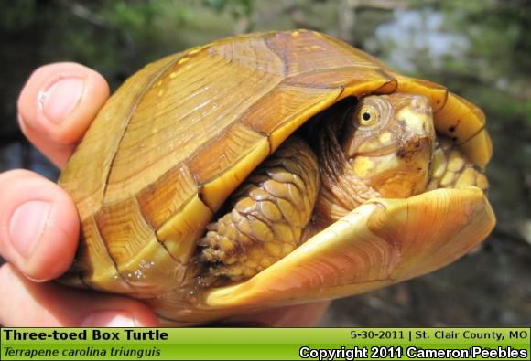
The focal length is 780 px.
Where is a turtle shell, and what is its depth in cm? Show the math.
Position in the image: (213, 143)
Endpoints: (81, 213), (382, 63)
Size in pixels = sqrt((382 - 81)^2 + (213 - 63)^2) = 336 px
True size ≈ 9.5 cm
Distance = focal length * true size / size in pixels = 780 * 9.5 / 336 = 22.1 cm
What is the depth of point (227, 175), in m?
0.203
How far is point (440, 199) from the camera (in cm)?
20.5
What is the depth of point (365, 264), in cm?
21.5
